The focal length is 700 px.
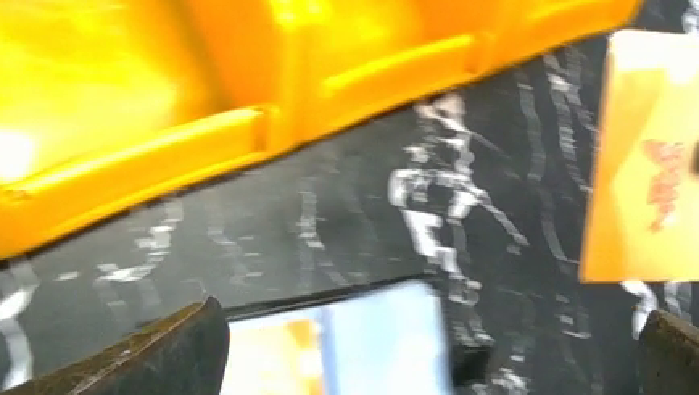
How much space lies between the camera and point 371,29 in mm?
364

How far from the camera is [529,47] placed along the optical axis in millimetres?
370

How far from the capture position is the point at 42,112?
29.0 centimetres

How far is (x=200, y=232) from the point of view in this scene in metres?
0.315

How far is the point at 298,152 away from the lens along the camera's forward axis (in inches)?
13.42

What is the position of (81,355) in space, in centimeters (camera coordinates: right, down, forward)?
(-10.5, 6.3, 28.7)

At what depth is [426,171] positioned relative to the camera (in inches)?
14.64

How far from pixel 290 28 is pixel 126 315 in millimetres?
135

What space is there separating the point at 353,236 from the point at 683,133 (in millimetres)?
170

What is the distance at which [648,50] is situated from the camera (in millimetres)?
219

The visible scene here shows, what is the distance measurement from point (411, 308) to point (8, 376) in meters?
0.175

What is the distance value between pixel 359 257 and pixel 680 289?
251mm

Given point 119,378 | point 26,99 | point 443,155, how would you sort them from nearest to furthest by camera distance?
1. point 119,378
2. point 26,99
3. point 443,155

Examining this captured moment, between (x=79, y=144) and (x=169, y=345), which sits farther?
(x=79, y=144)

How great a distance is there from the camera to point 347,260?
34.4cm

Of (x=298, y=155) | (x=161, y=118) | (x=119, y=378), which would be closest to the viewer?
(x=119, y=378)

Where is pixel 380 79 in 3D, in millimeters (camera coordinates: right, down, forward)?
(15, -52, 316)

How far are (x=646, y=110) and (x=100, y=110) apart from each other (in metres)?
0.213

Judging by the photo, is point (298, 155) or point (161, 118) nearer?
point (161, 118)

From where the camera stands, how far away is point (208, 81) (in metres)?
0.319

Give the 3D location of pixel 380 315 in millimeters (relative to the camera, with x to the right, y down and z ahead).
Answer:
(16, 58, 340)

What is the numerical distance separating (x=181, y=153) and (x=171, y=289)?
0.214 ft

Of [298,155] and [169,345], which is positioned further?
[298,155]
